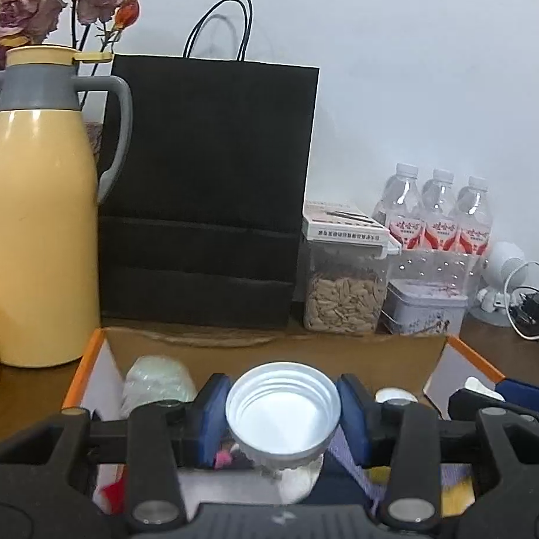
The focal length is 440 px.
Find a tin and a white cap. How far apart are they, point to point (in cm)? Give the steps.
Tin: at (425, 305), depth ≈ 55.4 cm
White cap: at (281, 412), depth ≈ 12.9 cm
Offset in the image plane ≈ 18.5 cm
Depth offset = 55.4 - 12.9 = 42.5 cm
Straight-line distance = √(offset in the image plane² + depth offset²) = √(18.5² + 42.5²) = 46.4 cm
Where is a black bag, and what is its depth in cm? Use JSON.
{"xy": [205, 191], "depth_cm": 50.4}
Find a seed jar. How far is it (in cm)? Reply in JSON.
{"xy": [343, 289], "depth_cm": 53.7}
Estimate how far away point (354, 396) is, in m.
0.122
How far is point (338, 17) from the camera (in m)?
0.554
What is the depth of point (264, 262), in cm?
52.8
